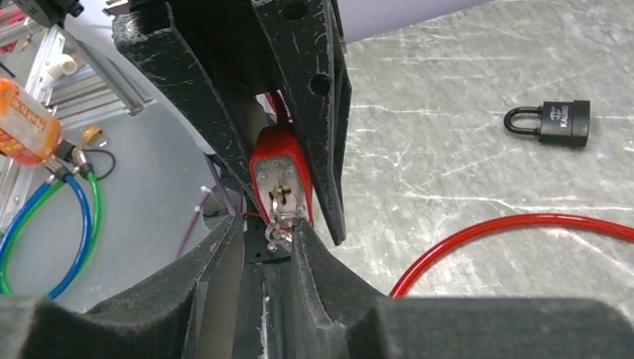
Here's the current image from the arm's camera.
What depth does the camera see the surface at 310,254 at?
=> Roughly 107 mm.
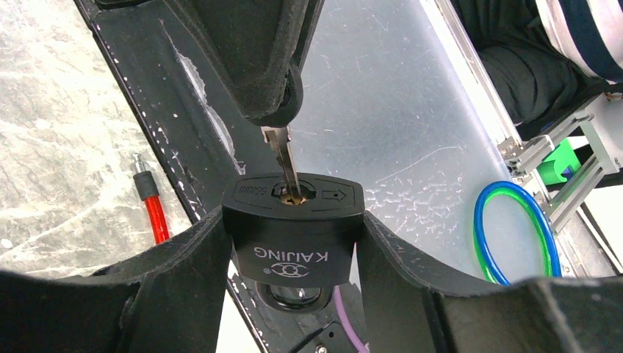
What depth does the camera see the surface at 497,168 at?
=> Roughly 552 mm.
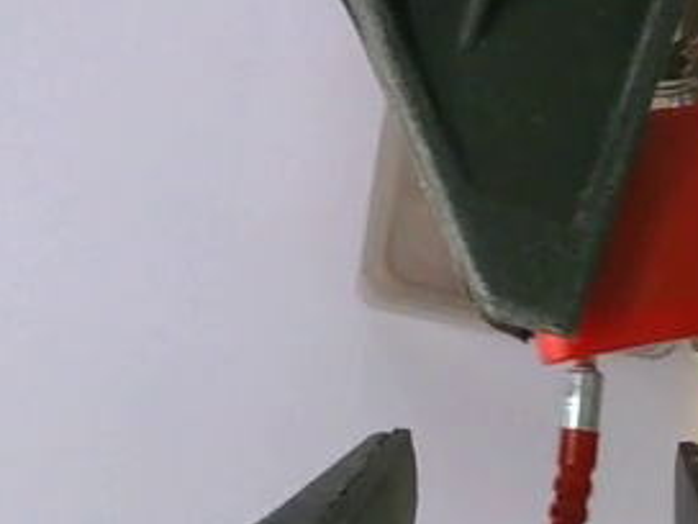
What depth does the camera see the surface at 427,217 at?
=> Roughly 771 mm.
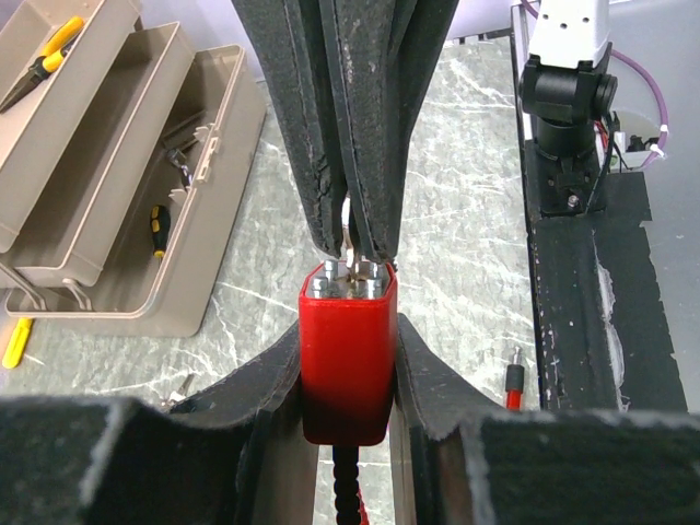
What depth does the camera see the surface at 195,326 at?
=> Roughly 596 mm.
